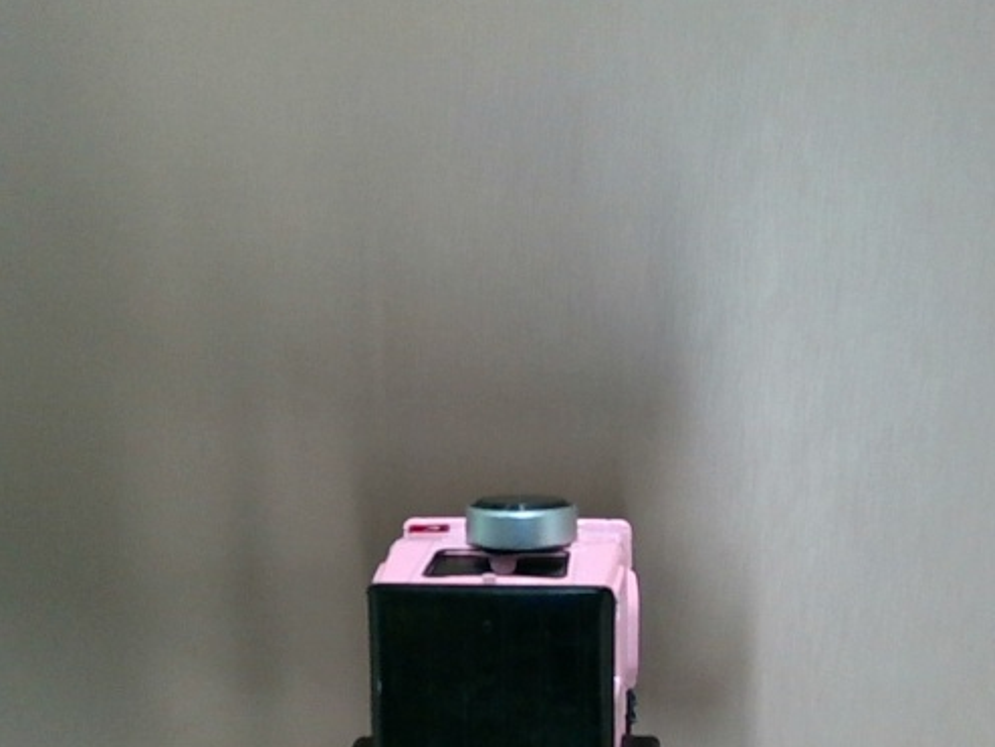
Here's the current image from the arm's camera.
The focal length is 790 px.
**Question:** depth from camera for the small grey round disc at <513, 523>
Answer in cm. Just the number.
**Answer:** 14.2

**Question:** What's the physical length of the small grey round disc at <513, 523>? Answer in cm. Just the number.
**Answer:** 2.0

